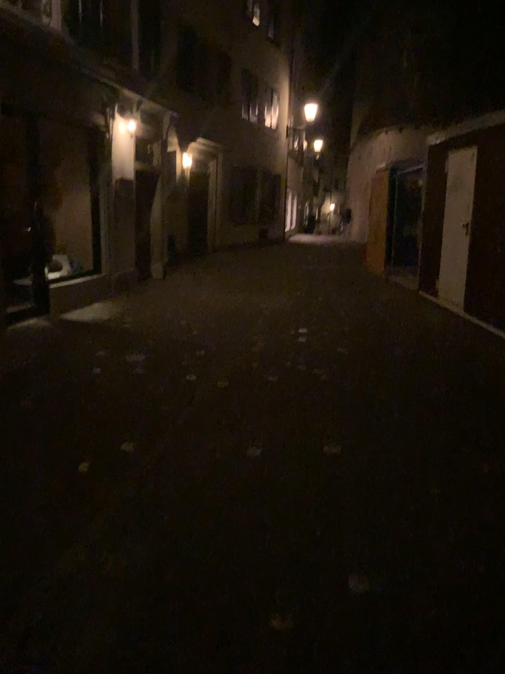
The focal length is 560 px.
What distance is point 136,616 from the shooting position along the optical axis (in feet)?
6.59

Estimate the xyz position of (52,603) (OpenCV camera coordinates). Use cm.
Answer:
(-74, 101, 208)

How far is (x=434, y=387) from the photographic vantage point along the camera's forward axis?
4.34 metres

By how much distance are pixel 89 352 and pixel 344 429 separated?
8.08 ft

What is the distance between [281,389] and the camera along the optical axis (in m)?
4.30

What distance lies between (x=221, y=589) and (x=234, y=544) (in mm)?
273

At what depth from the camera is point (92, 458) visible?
3.13 m

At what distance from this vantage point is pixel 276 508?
2.67 meters

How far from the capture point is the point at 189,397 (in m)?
4.12

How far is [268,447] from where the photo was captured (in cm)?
331

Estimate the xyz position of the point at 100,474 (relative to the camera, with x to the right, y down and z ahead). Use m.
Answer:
(-0.80, 0.76, 2.97)

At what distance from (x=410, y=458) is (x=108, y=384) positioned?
2.27 meters

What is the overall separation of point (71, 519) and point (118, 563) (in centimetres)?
42

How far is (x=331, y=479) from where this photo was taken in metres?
2.94

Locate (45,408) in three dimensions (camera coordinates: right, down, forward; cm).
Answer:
(-137, 52, 372)

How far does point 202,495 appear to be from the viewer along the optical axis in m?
2.80
